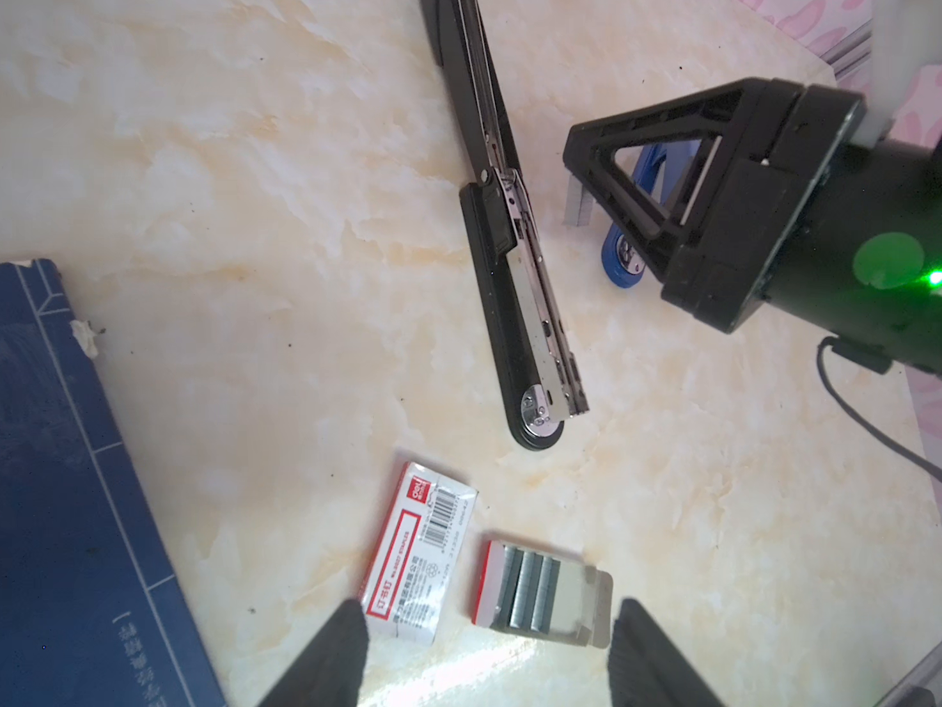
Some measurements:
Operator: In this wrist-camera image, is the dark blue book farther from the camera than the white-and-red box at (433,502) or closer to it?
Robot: closer
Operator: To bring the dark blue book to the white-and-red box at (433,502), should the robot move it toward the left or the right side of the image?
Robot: right
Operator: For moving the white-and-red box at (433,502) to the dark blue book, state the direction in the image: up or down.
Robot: down
